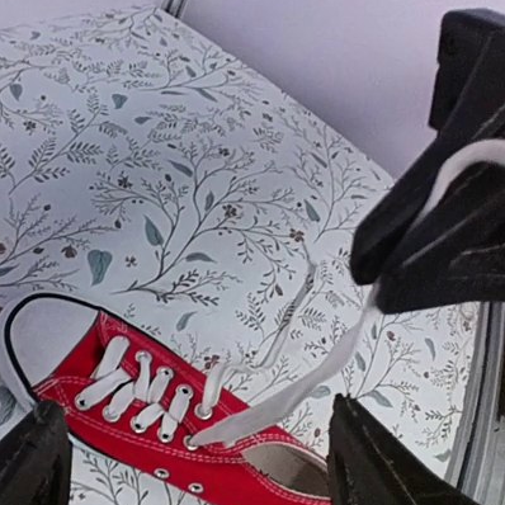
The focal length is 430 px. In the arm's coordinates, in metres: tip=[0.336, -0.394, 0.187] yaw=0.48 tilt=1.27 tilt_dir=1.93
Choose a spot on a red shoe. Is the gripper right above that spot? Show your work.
Red shoe: pixel (130, 393)
Where the gripper would land: (87, 495)
Gap right in the image: about 0.011 m
Gap up in the image: about 0.055 m
Image right, in the arm's axes = (cos(yaw), sin(yaw)) = (cos(0.48), sin(0.48)) = (0.887, 0.462)
Image up, in the arm's axes = (-sin(yaw), cos(yaw)) = (-0.462, 0.887)
Move = gap right * image right + gap up * image up = 0.011 * (0.887, 0.462) + 0.055 * (-0.462, 0.887) = (-0.016, 0.054) m
Target = tip + move = (0.336, -0.394) + (-0.016, 0.054) = (0.320, -0.340) m
Distance to move = sqrt((-0.016)^2 + 0.054^2) = 0.056 m
Lined up (within 0.02 m)? 0.056 >= 0.02, so no
